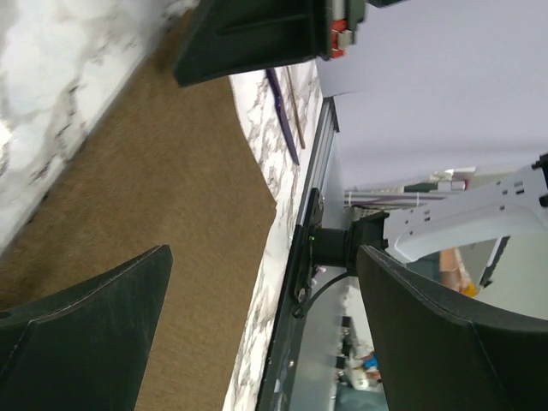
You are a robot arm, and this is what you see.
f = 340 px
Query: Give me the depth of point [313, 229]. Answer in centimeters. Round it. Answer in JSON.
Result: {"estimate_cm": 55}
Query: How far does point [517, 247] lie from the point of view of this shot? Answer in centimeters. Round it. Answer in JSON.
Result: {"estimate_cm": 270}
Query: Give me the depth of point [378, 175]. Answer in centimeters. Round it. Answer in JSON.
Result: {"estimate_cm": 86}
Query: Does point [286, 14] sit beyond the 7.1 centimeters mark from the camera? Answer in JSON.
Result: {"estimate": true}
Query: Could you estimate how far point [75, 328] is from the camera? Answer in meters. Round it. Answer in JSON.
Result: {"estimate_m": 0.08}
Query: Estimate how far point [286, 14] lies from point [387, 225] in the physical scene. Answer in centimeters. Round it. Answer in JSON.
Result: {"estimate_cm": 36}
